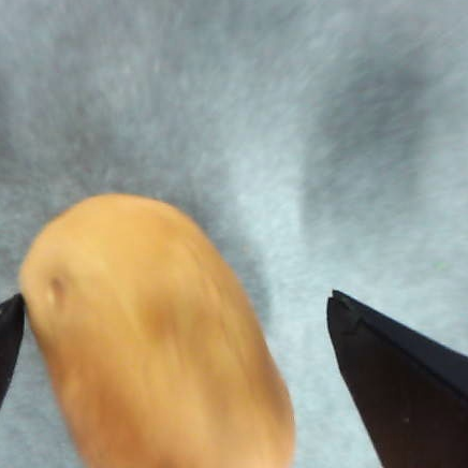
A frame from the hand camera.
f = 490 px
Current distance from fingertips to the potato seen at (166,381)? Something like 2.3cm.
